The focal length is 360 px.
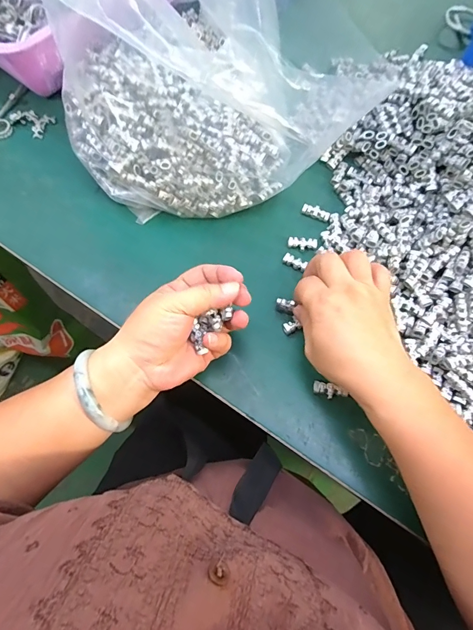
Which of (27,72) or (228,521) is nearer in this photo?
(228,521)

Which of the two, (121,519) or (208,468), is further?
(208,468)

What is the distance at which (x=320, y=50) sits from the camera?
1.530 feet

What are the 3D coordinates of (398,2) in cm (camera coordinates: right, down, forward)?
(23.9, -46.2, 53.3)

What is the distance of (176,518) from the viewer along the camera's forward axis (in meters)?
0.218

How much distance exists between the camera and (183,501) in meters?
0.233

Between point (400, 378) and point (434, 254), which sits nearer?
point (400, 378)

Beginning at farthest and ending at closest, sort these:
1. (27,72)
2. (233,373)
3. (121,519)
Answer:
(27,72) → (233,373) → (121,519)

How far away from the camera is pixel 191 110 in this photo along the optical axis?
1.183ft

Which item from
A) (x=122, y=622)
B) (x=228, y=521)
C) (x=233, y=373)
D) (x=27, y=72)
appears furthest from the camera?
(x=27, y=72)

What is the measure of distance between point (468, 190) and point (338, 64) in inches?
10.07

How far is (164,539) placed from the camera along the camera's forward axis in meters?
0.200

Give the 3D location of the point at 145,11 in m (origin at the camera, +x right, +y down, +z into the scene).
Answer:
(-0.059, -0.196, 0.232)

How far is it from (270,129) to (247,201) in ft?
0.312

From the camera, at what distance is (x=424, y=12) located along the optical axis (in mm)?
522

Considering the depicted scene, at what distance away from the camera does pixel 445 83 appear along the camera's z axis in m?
0.376

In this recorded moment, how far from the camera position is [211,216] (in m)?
0.383

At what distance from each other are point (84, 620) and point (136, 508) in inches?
2.44

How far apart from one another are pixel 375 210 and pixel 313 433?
0.760 feet

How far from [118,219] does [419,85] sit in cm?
34.9

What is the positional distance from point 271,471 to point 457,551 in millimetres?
147

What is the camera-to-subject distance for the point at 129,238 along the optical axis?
38.2cm

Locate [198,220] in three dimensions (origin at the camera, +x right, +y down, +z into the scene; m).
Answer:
(-0.041, -0.102, 0.389)
